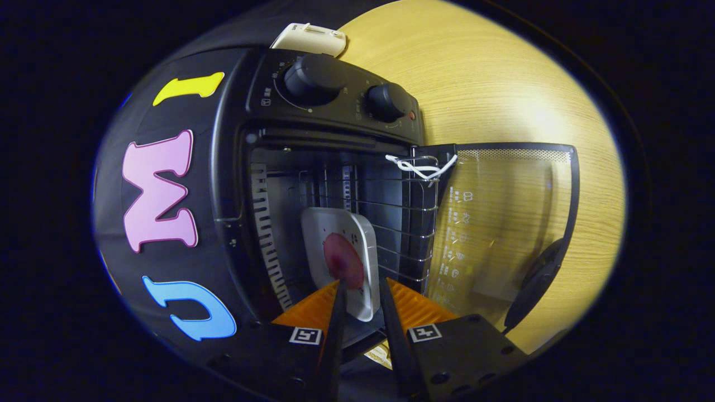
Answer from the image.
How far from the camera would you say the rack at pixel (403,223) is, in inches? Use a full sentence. The rack at pixel (403,223) sits 7.0 inches from the camera.
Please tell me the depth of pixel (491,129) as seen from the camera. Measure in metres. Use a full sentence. Pixel (491,129) sits 0.131 metres from the camera.
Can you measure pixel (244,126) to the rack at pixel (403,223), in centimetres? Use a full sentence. The estimated distance from the rack at pixel (403,223) to pixel (244,126) is 16.4 centimetres.
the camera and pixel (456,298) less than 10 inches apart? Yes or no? yes
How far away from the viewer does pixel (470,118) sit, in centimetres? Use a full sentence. From the lens, pixel (470,118) is about 14.5 centimetres away.
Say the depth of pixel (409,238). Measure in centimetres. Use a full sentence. Seen from the camera, pixel (409,238) lies at a depth of 17.3 centimetres.
